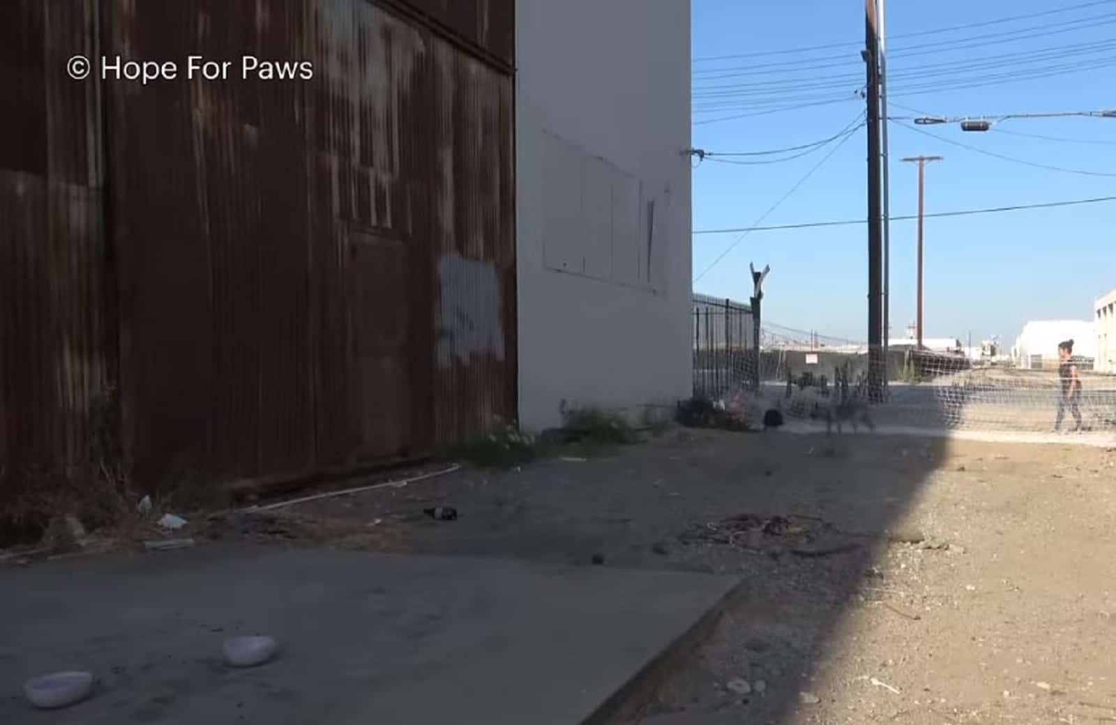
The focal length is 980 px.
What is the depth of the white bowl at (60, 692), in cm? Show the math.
Opposite edges: (24, 695), (97, 681)
Actual size ≈ 28.8 cm
Size in the image = sqrt((97 - 24)^2 + (695 - 681)^2) = 74 px
Distance = focal length * actual size / size in the image = 980 * 28.8 / 74 = 381.4 cm
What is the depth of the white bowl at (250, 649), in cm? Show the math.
Opposite edges: (222, 651), (278, 649)
Actual size ≈ 24.7 cm
Size in the image = sqrt((278 - 222)^2 + (651 - 649)^2) = 56 px
Distance = focal length * actual size / size in the image = 980 * 24.7 / 56 = 432.2 cm
